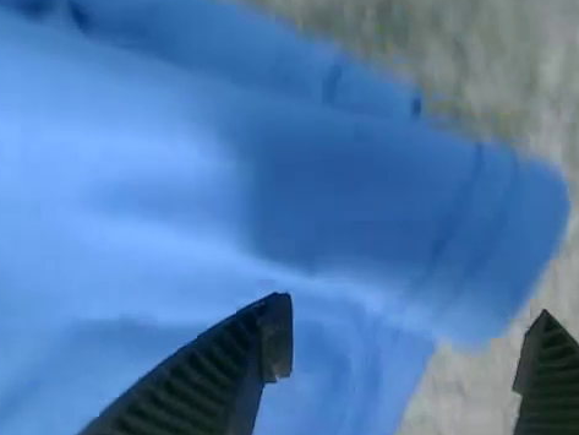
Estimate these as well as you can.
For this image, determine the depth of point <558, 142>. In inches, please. 5.4 inches.
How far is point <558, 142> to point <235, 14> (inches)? 3.4 inches.
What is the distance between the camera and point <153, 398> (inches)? 3.8 inches.
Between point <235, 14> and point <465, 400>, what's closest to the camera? Point <235, 14>.
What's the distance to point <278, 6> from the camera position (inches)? 5.0 inches.
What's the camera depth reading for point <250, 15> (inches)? 5.0 inches.
